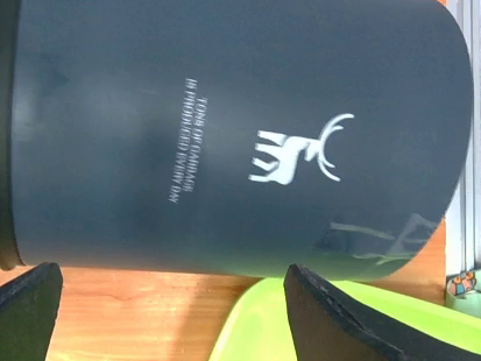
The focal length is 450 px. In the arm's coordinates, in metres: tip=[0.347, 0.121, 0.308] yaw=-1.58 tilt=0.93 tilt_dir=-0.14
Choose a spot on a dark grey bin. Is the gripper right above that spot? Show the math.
Dark grey bin: at (218, 117)
Going straight down, the gripper lands at: (144, 260)
Offset right in the picture ≈ 0.032 m
Offset up in the picture ≈ 0.073 m
Picture right, in the arm's axes = (cos(yaw), sin(yaw)) = (cos(-1.58), sin(-1.58)) = (-0.009, -1.000)
Picture up, in the arm's axes = (-sin(yaw), cos(yaw)) = (1.000, -0.009)
Move = offset right × picture right + offset up × picture up = 0.032 × (-0.009, -1.000) + 0.073 × (1.000, -0.009) = (0.073, -0.033) m
Target = tip + move = (0.347, 0.121) + (0.073, -0.033) = (0.420, 0.088) m
Distance to move = √(0.073² + (-0.033)²) = 0.080 m
Lined up (within 0.02 m)? 0.080 ≥ 0.02, so no
